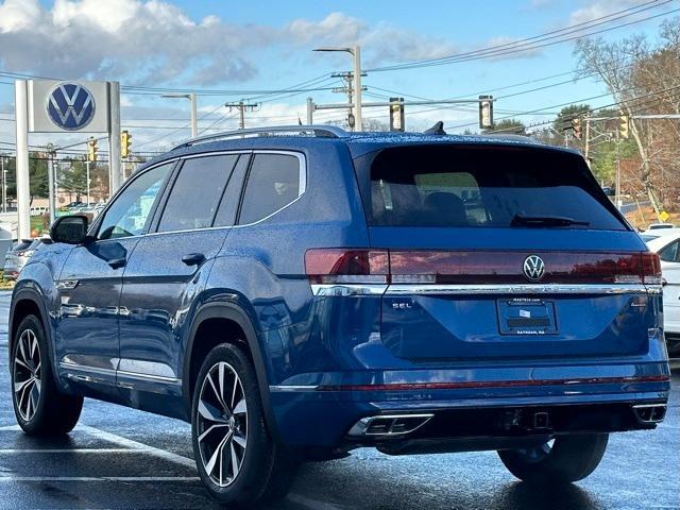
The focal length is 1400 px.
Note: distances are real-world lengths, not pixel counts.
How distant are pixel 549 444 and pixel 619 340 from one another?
143 cm

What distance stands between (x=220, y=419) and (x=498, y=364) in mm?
1518

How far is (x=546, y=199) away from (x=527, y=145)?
0.97 ft

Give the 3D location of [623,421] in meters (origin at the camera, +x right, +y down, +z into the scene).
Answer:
(1.32, 0.77, 6.49)

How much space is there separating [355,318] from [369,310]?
0.07 metres

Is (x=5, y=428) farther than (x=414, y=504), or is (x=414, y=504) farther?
(x=5, y=428)

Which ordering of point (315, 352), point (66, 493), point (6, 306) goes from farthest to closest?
point (6, 306) → point (66, 493) → point (315, 352)

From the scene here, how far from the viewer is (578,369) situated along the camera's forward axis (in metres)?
6.30

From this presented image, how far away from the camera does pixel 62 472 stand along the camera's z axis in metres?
7.92

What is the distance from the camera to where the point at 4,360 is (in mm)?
15031

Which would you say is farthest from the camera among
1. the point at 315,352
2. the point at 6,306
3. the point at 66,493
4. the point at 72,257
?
the point at 6,306

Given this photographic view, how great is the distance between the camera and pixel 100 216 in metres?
8.70

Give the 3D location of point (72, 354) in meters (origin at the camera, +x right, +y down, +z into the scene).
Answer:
(-1.64, 0.61, 8.59)

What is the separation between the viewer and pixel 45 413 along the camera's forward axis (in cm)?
918

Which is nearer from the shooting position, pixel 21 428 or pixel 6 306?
pixel 21 428

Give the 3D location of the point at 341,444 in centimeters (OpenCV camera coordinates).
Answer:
(1, 83, 614)

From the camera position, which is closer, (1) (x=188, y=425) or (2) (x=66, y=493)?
(2) (x=66, y=493)

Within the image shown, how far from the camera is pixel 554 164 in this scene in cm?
686

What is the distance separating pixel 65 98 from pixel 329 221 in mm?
41731

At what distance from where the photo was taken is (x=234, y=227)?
696cm

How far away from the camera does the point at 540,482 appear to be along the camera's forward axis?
770 centimetres

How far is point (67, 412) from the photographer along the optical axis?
30.5ft

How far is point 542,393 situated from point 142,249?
2644mm
